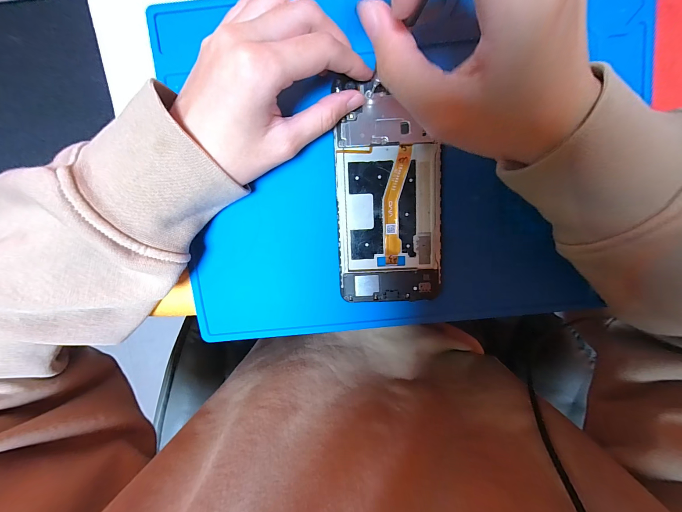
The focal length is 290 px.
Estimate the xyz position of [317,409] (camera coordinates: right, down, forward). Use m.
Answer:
(-0.021, 0.138, 0.259)

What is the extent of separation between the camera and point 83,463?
0.658 ft

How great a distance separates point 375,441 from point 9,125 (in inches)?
14.53

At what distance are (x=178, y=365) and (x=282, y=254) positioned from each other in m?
0.325

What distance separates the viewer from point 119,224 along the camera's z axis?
154 millimetres

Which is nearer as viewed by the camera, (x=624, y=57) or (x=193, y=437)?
(x=624, y=57)

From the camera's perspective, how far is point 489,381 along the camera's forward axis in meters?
0.326

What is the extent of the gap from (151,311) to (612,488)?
340 mm

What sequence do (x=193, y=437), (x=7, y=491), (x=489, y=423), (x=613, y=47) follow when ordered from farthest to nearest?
(x=489, y=423) > (x=193, y=437) > (x=613, y=47) > (x=7, y=491)

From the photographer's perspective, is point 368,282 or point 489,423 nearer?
point 368,282

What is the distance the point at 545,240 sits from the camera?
7.55 inches

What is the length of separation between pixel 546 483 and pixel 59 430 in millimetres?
351

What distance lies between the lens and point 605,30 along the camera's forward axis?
18.2 cm

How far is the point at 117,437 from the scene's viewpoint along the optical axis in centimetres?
23.1

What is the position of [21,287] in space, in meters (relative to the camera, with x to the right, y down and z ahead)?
(-0.173, 0.017, 0.155)

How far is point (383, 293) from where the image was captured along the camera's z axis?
201 mm

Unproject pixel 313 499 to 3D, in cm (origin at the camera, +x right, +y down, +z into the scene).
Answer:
(-1.8, 16.3, 19.2)

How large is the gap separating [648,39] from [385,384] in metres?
0.357

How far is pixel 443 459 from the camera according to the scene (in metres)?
0.250

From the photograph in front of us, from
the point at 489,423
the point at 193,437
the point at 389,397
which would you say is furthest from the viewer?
the point at 389,397

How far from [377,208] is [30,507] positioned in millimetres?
271

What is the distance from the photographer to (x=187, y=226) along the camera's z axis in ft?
0.585
